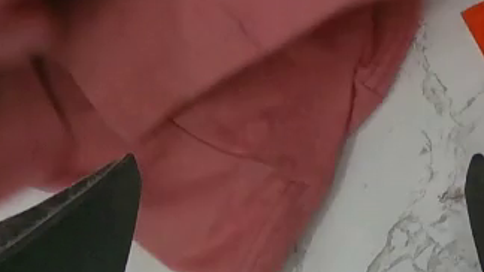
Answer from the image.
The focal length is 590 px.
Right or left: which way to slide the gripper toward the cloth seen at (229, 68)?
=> Pretty sure it's left.
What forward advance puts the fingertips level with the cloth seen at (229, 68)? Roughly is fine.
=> 0.11 meters forward.
